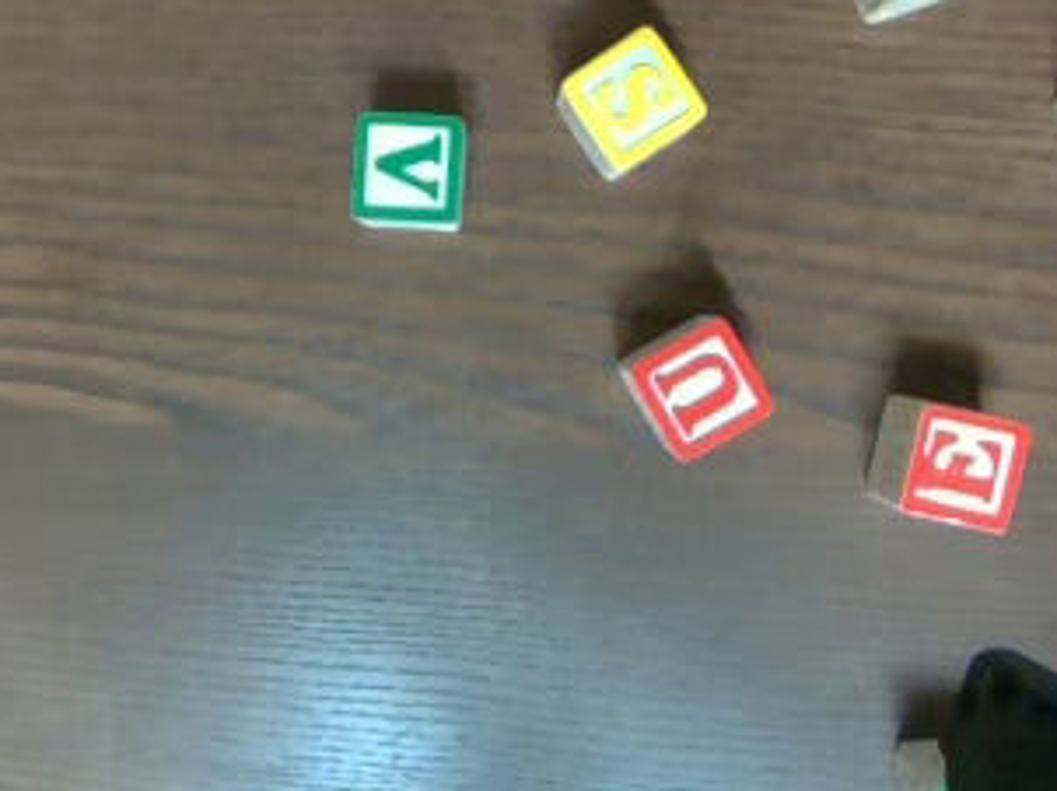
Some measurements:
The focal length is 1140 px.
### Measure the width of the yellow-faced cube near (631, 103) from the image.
Looks like 0.033 m.

